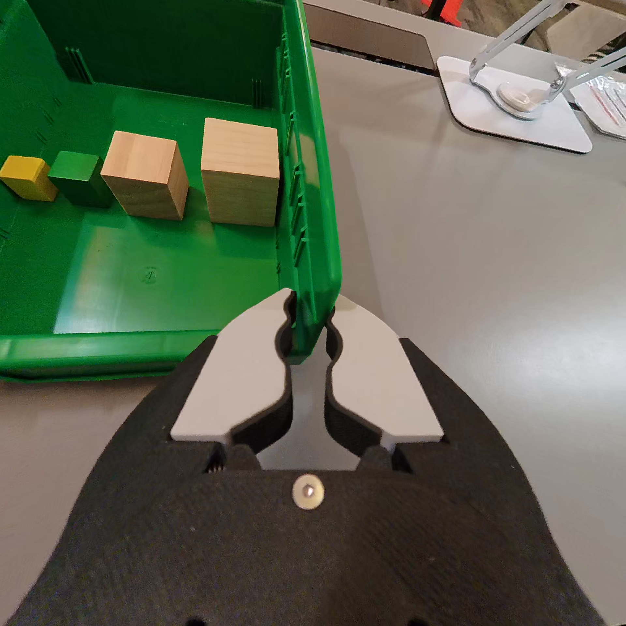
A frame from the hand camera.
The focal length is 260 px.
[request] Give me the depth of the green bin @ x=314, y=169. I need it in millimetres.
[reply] 127 millimetres.
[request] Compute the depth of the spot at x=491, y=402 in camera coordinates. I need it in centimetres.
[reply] The depth is 20.3 centimetres.
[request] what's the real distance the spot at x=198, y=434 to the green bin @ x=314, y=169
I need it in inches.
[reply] Roughly 4.8 inches in a straight line.
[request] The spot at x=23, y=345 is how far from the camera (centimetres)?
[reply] Its depth is about 11.6 centimetres.
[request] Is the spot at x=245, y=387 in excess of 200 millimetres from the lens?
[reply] no
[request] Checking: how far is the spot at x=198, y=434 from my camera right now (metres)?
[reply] It's 0.064 metres away.
